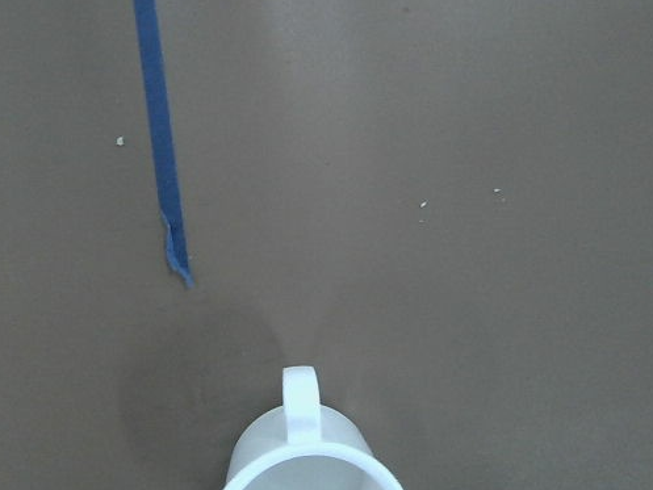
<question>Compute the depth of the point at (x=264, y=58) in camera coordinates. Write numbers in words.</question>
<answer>two hundred eighty-three millimetres</answer>
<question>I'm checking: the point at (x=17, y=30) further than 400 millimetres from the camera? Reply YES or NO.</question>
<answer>NO</answer>
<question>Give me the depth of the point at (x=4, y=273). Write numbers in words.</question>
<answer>two hundred seventy-one millimetres</answer>
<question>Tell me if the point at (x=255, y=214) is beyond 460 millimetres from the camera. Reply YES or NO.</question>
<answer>NO</answer>
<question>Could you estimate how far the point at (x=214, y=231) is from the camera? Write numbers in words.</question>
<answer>two hundred eighty-one millimetres</answer>
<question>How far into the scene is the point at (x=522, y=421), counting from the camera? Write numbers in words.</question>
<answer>two hundred ninety-eight millimetres</answer>
